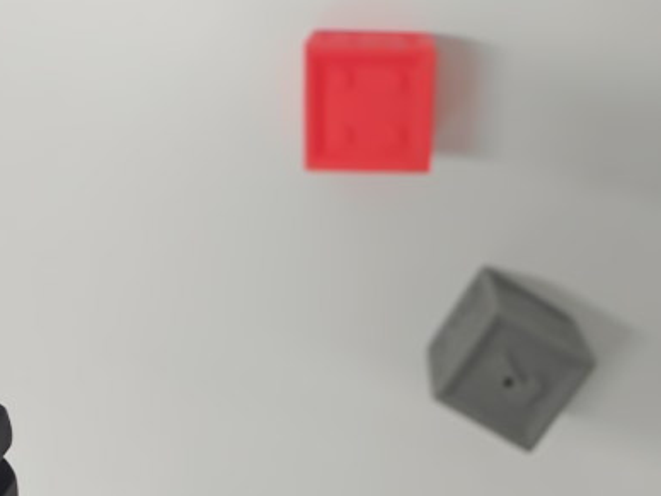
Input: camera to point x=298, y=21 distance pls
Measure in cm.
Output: That's 39.8 cm.
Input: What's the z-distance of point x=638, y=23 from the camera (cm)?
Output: Maybe 38.9 cm.
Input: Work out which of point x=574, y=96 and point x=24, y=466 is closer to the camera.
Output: Point x=574, y=96, it seems.
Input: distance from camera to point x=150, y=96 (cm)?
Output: 41.3 cm or so.
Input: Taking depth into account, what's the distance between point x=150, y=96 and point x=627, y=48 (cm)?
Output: Around 22.6 cm.
